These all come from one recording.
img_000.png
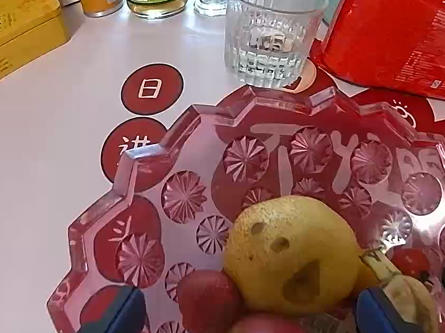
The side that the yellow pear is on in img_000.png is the right.
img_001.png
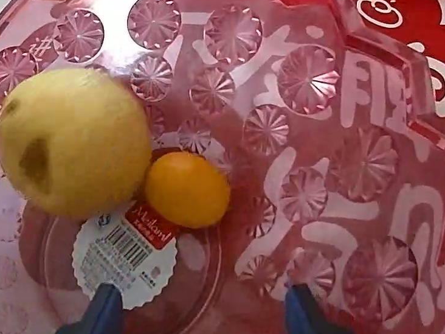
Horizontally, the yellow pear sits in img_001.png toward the left.
